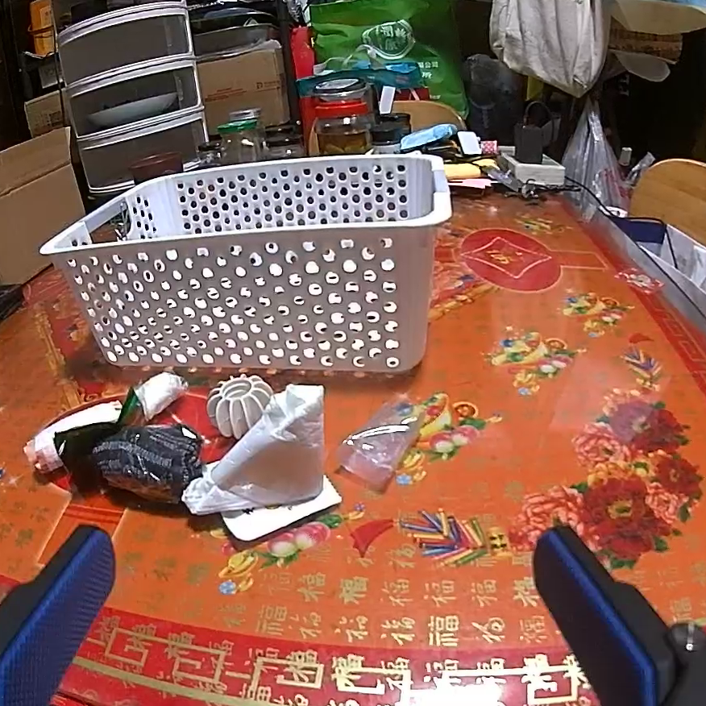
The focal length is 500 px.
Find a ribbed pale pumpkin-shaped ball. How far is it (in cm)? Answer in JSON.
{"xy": [242, 403], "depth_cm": 30.2}
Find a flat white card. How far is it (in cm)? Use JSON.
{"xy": [285, 519], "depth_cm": 25.9}
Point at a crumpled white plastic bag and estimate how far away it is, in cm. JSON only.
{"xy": [272, 451], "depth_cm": 23.4}
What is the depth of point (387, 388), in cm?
35.2
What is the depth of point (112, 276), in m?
0.325
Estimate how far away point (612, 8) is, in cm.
58.5
